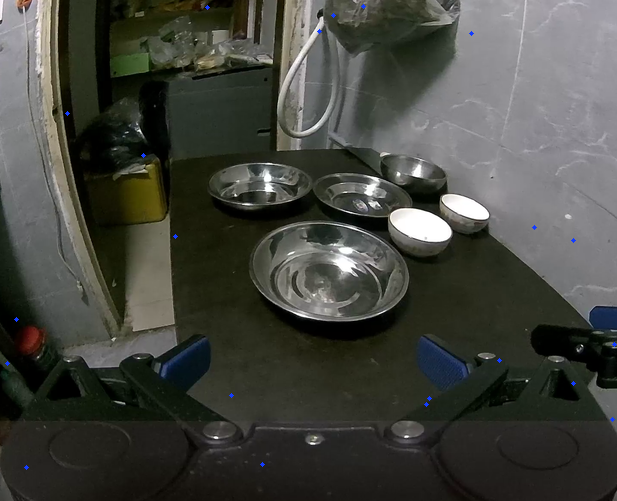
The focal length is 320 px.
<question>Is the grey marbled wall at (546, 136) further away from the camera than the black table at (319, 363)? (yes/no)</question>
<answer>Yes</answer>
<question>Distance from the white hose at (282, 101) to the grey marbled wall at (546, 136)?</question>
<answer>24.1 in</answer>
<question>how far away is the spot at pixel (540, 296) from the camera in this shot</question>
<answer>13.5 in</answer>
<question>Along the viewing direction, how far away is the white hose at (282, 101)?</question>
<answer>29.5 in</answer>
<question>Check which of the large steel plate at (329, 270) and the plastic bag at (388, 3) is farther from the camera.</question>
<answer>The plastic bag</answer>
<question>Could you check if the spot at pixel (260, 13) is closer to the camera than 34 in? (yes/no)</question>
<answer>No</answer>
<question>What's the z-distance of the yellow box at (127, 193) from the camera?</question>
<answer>62.2 in</answer>
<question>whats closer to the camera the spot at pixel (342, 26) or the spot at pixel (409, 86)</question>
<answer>The spot at pixel (342, 26)</answer>
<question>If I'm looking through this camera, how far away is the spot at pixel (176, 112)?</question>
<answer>43.1 in</answer>
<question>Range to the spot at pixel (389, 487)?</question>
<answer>1.6 in</answer>
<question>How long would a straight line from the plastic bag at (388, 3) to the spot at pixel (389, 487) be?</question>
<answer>23.9 in</answer>
